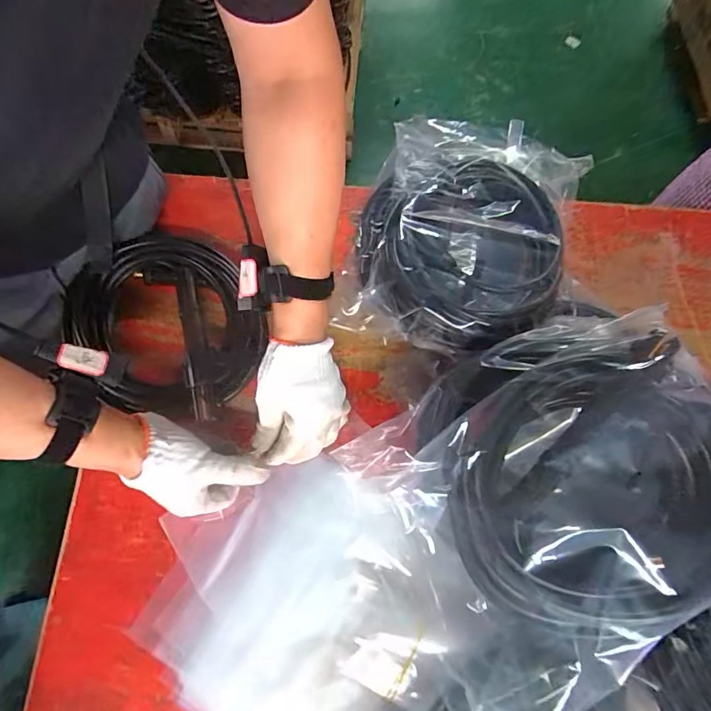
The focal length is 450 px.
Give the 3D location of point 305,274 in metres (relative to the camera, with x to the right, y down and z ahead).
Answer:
(-0.049, -0.079, 0.440)

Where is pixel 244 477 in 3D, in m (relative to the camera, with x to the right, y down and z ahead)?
(-0.113, 0.123, 0.458)

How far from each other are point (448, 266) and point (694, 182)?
1.869 feet

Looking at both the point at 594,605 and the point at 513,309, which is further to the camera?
the point at 513,309

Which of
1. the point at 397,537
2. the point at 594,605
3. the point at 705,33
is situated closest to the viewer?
the point at 594,605

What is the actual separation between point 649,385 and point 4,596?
154.3 cm

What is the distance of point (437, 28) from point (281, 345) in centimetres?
206.4

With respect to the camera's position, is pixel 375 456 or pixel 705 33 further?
pixel 705 33

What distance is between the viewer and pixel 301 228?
42.5 centimetres

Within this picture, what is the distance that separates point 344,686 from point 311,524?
6.36 inches

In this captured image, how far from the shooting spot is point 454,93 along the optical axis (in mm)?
1774

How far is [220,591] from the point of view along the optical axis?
0.485 m

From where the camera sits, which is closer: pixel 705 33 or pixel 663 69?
pixel 705 33

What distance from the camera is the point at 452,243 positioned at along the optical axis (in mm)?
586

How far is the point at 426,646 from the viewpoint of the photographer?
0.442 meters

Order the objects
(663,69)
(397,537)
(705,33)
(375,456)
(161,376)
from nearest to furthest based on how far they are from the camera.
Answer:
(375,456) < (397,537) < (161,376) < (705,33) < (663,69)

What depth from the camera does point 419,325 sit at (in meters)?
0.521

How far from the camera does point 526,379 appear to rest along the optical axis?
420mm

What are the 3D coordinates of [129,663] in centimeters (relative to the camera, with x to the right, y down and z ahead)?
(-23.7, 32.3, 47.3)

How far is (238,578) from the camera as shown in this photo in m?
0.497

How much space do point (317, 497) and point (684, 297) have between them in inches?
22.62

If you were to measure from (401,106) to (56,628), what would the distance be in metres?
1.841

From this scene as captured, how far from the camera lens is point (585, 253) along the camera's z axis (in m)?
0.670
